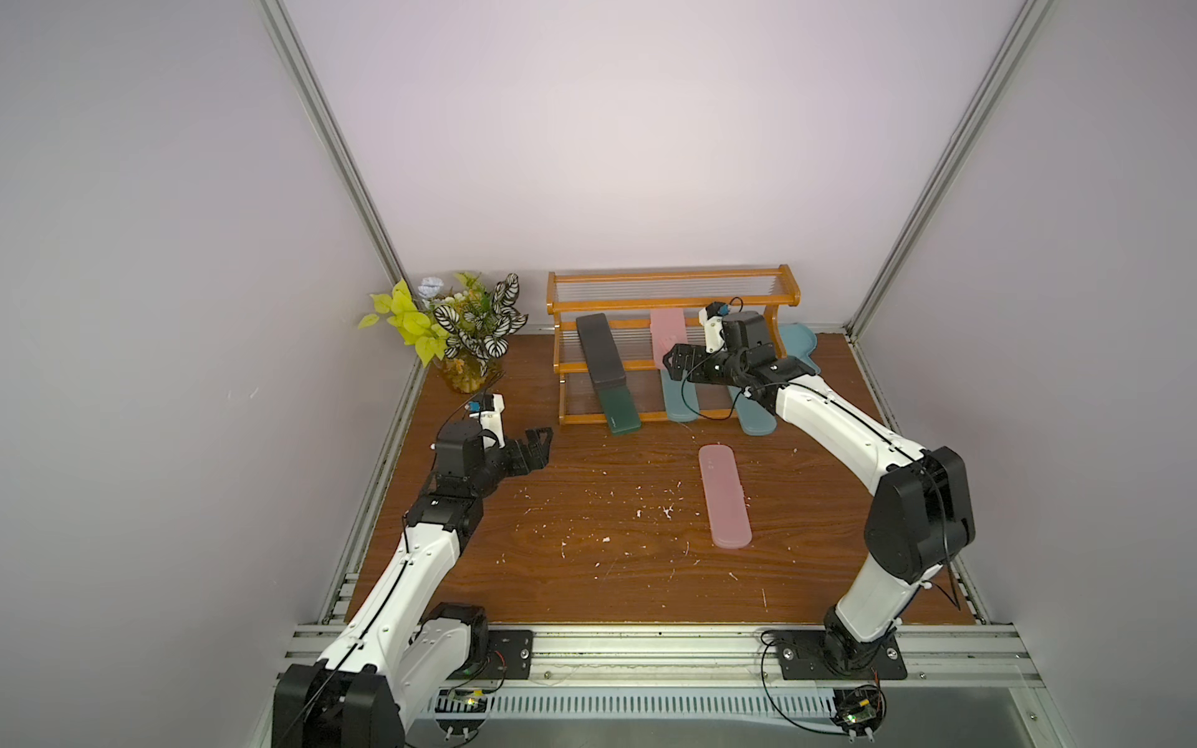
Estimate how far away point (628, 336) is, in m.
0.981
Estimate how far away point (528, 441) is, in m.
0.747
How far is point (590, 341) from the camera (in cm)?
97.2
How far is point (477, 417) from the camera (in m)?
0.725
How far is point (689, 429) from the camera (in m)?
1.033
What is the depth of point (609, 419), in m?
0.997
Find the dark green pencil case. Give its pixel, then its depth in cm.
(621, 413), 103.0 cm
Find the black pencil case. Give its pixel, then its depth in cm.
(606, 368), 94.2 cm
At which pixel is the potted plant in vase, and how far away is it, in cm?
(460, 330), 88.0 cm
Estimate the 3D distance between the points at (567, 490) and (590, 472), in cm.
6.1
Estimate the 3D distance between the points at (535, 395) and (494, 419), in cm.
34.8
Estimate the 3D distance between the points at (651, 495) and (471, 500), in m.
0.424
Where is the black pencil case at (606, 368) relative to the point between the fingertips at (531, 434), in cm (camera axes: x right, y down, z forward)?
13.8, -12.3, 10.5
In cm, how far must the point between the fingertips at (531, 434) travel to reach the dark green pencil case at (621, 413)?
25.9
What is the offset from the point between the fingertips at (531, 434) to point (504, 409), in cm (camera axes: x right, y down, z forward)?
-3.1, -5.3, -7.5
